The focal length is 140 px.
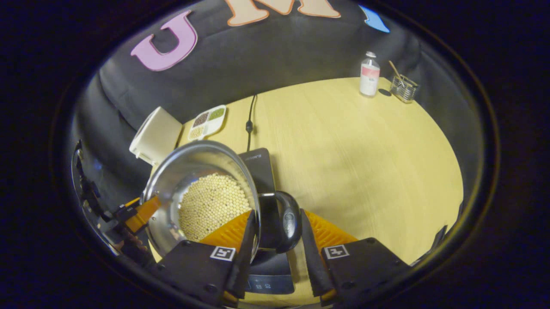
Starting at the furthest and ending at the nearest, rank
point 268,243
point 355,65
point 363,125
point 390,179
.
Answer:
point 355,65
point 363,125
point 390,179
point 268,243

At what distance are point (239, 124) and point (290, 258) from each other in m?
0.34

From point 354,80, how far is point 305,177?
0.45 metres

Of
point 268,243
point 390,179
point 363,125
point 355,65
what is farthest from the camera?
point 355,65

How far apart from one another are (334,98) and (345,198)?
0.29m

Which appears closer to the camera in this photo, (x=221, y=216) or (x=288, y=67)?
(x=221, y=216)

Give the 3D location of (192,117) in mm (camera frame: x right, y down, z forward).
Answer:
(-341, -187, 470)

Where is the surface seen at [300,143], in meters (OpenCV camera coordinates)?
(0.047, -0.030, 0.257)

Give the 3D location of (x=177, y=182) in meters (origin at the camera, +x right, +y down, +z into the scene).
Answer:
(-0.187, 0.054, 0.211)

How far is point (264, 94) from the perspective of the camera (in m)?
0.40

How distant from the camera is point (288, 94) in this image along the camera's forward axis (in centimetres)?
36.5

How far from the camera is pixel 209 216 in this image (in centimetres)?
18.1

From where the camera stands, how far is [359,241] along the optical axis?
2.38 inches

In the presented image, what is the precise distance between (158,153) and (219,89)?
1.084 feet

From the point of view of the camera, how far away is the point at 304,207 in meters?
0.19

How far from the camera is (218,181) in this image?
0.673 feet

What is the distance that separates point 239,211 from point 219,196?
0.150 ft

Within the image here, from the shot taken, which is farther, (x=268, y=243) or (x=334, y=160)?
(x=334, y=160)

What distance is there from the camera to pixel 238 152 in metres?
0.28

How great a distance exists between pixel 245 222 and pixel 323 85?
45.4cm

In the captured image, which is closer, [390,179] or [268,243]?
[268,243]

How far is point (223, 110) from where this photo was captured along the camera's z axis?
39.2 cm

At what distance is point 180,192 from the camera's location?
213 mm
